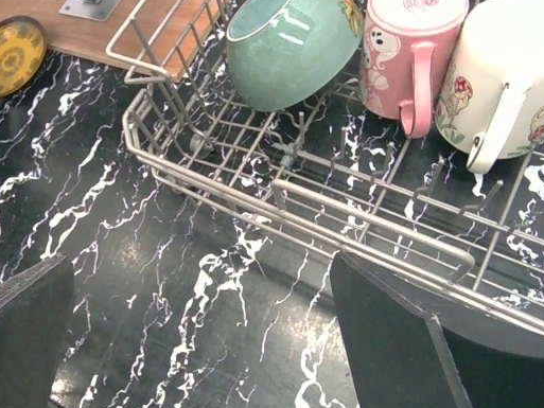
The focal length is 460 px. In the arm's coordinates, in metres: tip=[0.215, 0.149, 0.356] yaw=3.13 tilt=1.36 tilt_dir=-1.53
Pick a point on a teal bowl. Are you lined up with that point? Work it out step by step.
Teal bowl: at (290, 23)
Where the gripper would land if it went straight down: (295, 381)
Gap right in the image: about 0.039 m
Gap up in the image: about 0.300 m
Image right, in the arm's axes = (cos(yaw), sin(yaw)) = (cos(3.13), sin(3.13)) = (-1.000, 0.012)
Image up, in the arm's axes = (-sin(yaw), cos(yaw)) = (-0.012, -1.000)
Move = gap right * image right + gap up * image up = 0.039 * (-1.000, 0.012) + 0.300 * (-0.012, -1.000) = (-0.043, -0.300) m
Target = tip + move = (0.215, 0.149) + (-0.043, -0.300) = (0.172, -0.151) m
Length of the move = sqrt((-0.043)^2 + (-0.300)^2) = 0.303 m
Lined up (within 0.02 m)? 0.303 >= 0.02, so no
